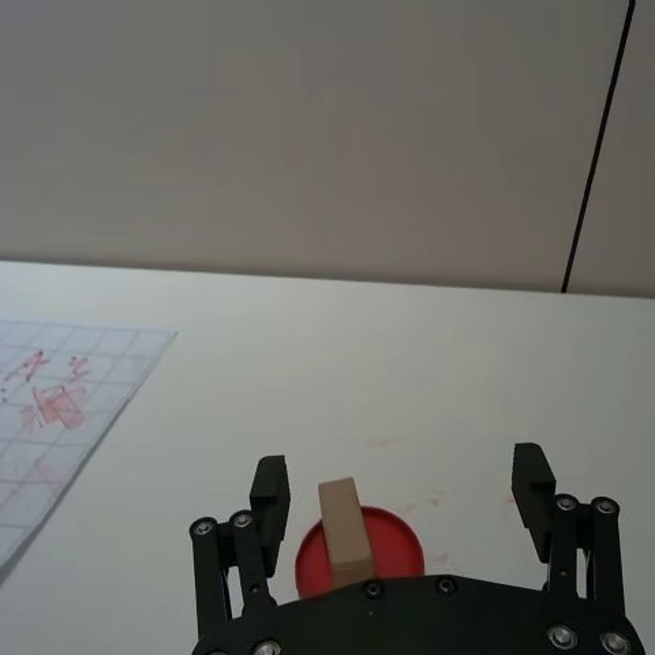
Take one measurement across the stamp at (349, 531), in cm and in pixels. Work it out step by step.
True span ≈ 1.9 cm
Edge pixels: (325, 536), (367, 528)
Span in pixels = √((367 - 325)² + (536 - 528)²) = 43 px
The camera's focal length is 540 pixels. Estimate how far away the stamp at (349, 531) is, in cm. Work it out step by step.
Depth = focal length · true span / span in pixels = 540 · 1.9 / 43 = 23.9 cm
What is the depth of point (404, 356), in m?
0.40
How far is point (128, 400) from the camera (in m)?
0.36
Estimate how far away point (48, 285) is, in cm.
45.4
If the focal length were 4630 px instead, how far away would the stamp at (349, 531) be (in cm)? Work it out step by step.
Depth = focal length · true span / span in pixels = 4630 · 1.9 / 43 = 204.6 cm
